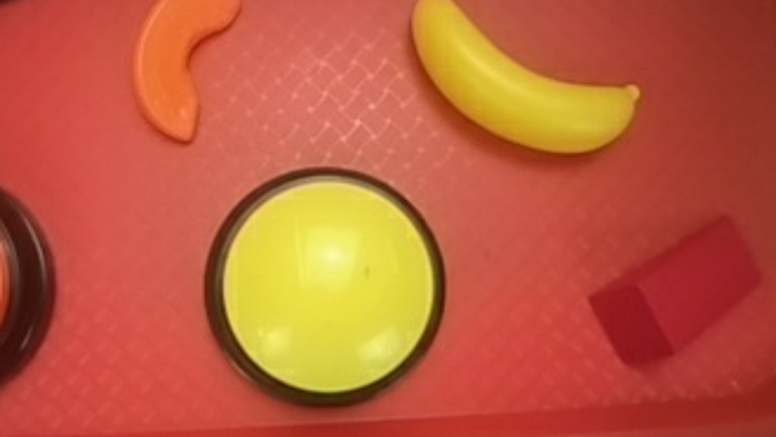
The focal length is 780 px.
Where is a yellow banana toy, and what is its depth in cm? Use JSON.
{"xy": [516, 83], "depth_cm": 28.7}
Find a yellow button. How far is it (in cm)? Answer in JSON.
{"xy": [323, 287], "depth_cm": 27.5}
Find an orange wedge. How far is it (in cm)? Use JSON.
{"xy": [182, 55], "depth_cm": 30.0}
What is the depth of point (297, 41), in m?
0.31
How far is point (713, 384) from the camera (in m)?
0.31
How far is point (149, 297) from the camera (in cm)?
30.7
